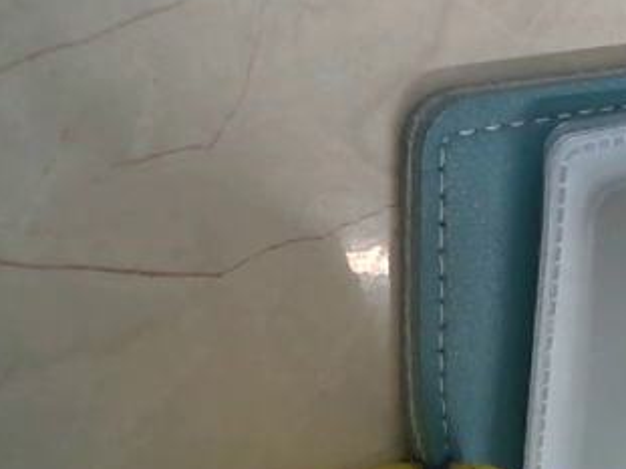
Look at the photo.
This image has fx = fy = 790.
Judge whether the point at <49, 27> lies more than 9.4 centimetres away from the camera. No.
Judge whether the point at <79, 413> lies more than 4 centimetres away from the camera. Yes.
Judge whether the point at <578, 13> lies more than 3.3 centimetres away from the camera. Yes.
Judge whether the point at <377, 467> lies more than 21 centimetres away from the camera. No.
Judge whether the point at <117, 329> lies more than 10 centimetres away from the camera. No.
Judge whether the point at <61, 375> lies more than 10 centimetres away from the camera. No.
